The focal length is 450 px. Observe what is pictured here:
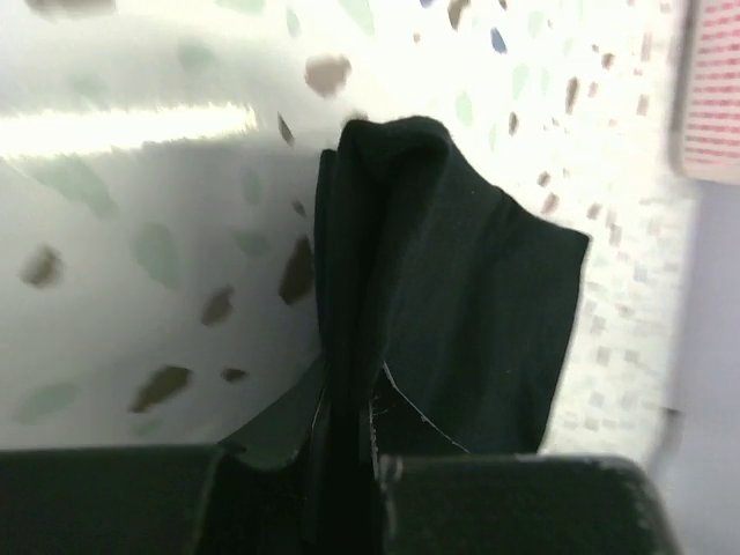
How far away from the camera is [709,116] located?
42.4 centimetres

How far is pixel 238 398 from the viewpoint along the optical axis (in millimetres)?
158

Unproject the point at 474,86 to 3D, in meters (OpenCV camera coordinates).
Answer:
(0.046, -0.093, 0.214)

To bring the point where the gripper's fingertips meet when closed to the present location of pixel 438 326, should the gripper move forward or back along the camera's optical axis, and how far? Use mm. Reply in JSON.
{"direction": "forward", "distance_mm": 72}

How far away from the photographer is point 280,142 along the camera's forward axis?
0.494 ft

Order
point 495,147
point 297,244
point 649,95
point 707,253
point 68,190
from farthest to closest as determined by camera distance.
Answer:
point 707,253 > point 649,95 > point 495,147 > point 297,244 > point 68,190

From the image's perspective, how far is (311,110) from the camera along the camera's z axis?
0.156 metres

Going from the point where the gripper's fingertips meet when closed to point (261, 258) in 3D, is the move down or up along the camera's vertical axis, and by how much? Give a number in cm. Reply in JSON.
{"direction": "up", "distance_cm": 3.2}

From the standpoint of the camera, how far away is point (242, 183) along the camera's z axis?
0.474 feet

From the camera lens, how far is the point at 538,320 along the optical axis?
29.2 cm

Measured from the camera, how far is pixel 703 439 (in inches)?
28.51

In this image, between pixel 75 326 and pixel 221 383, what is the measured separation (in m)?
0.048

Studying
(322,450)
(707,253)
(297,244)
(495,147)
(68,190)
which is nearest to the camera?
(322,450)

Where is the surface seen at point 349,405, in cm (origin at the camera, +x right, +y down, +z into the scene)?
(-0.6, 2.6, 9.4)

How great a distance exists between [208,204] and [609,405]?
44.3 centimetres

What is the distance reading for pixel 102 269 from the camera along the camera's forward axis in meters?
0.122

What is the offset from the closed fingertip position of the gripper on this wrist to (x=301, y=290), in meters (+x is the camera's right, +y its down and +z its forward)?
(-0.020, -0.021, 0.020)

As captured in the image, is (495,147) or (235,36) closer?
(235,36)

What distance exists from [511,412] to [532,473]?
0.273m

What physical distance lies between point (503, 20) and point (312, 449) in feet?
0.744

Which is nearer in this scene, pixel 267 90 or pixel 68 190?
pixel 68 190

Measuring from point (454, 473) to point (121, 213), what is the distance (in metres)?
0.122

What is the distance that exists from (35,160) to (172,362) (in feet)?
0.216

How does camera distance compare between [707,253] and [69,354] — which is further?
[707,253]

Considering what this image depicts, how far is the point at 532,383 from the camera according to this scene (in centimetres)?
30.1

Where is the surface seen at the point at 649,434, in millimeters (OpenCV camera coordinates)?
(354, 200, 582)

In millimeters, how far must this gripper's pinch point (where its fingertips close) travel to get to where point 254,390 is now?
41
